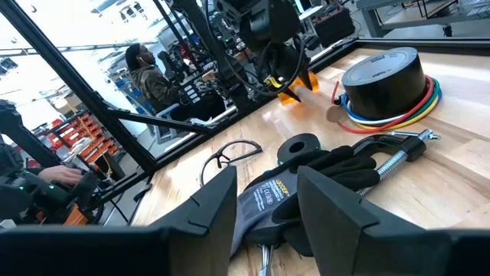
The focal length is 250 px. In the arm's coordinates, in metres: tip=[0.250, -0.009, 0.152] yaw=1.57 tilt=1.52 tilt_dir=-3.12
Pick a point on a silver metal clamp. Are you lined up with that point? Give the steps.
Silver metal clamp: at (398, 153)
Going straight down, the gripper lands: below the image
Offset right in the image ≈ 0.107 m
Offset up in the image ≈ 0.162 m
Image right, in the arm's axes = (cos(yaw), sin(yaw)) = (cos(1.57), sin(1.57)) = (0.001, 1.000)
Image up, in the arm's axes = (-sin(yaw), cos(yaw)) = (-1.000, 0.001)
Move = offset right × image right + offset up × image up = 0.107 × (0.001, 1.000) + 0.162 × (-1.000, 0.001) = (-0.162, 0.107) m
New position = tip + move = (0.250, -0.009) + (-0.162, 0.107) = (0.088, 0.098) m
Length of the move = √((-0.162)² + 0.107²) = 0.194 m
Lined up (within 0.02 m)? 0.194 ≥ 0.02, so no
